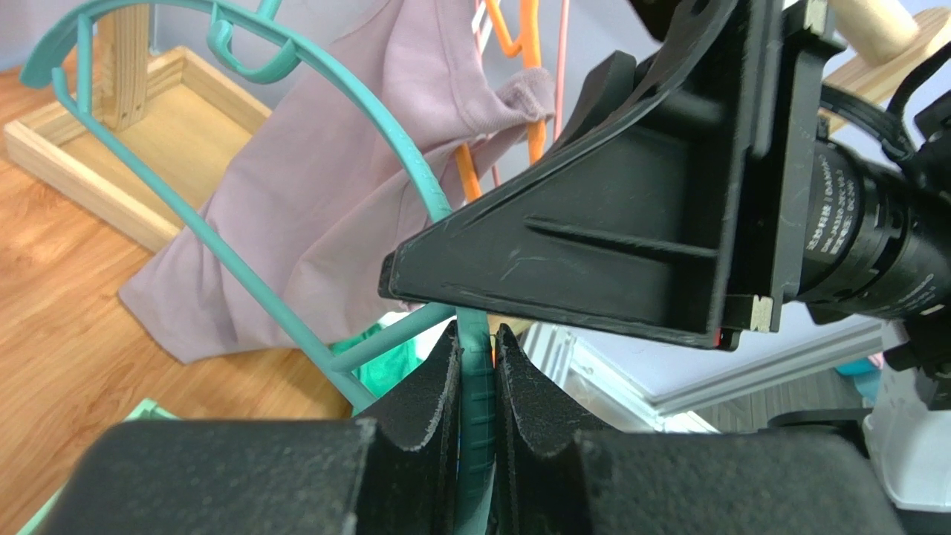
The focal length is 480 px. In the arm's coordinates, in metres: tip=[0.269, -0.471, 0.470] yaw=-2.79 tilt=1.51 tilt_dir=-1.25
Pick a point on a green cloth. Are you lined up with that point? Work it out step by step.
Green cloth: at (394, 365)
Going straight down, the gripper lands at: (479, 333)
Gap right in the image ~ 0.097 m, ignoring height (the point only appears left of the landing spot because of the viewpoint)
Gap up in the image ~ 0.152 m, ignoring height (the point only appears below the landing spot because of the viewpoint)
Image right, in the arm's axes = (cos(yaw), sin(yaw)) = (cos(-2.79), sin(-2.79)) = (-0.939, -0.344)
Image up, in the arm's axes = (-sin(yaw), cos(yaw)) = (0.344, -0.939)
Move = gap right * image right + gap up * image up = 0.097 * (-0.939, -0.344) + 0.152 * (0.344, -0.939) = (-0.039, -0.176) m
Goal = tip + move = (0.269, -0.471) + (-0.039, -0.176) = (0.230, -0.647) m
Length of the move = sqrt((-0.039)**2 + (-0.176)**2) = 0.180 m
Lined up (within 0.02 m)? 0.180 >= 0.02, so no
